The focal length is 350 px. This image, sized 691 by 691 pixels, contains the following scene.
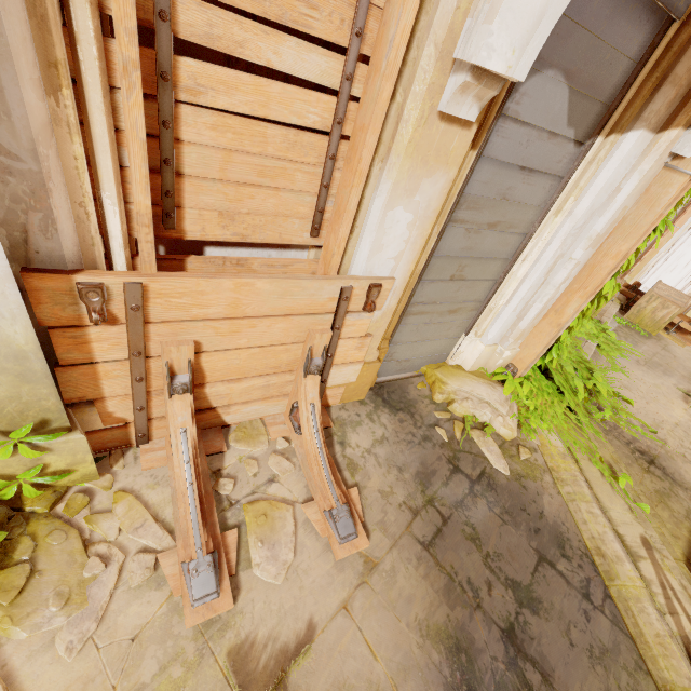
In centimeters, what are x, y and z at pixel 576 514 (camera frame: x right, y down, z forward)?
(234, 171, 350)

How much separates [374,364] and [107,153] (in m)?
2.59

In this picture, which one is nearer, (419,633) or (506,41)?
(506,41)

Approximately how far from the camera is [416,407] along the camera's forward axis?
13.3 feet

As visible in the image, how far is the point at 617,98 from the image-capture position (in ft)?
9.04

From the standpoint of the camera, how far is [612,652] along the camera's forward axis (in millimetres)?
2662

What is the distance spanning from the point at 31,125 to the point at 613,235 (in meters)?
4.52

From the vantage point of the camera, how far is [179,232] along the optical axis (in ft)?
6.75

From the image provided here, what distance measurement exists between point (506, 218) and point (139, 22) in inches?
116

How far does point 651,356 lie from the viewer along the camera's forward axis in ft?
27.1

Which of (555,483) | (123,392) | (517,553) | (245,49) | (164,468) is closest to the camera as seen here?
(245,49)

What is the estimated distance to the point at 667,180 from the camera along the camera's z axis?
3123 mm

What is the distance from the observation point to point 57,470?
2305 millimetres

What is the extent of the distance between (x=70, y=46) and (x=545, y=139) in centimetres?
305

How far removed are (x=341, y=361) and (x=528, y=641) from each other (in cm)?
256

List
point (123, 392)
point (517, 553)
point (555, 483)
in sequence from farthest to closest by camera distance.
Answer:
point (555, 483) → point (517, 553) → point (123, 392)

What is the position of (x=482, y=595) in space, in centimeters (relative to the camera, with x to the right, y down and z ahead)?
(107, 196, 271)

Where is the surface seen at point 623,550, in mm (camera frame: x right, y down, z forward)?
(2681, 1973, 3332)

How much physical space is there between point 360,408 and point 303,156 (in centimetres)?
255

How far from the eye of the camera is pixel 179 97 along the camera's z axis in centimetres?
164

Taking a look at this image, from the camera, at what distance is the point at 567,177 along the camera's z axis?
3.12 metres

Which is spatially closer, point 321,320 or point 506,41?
point 506,41

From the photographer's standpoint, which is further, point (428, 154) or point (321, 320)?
point (321, 320)
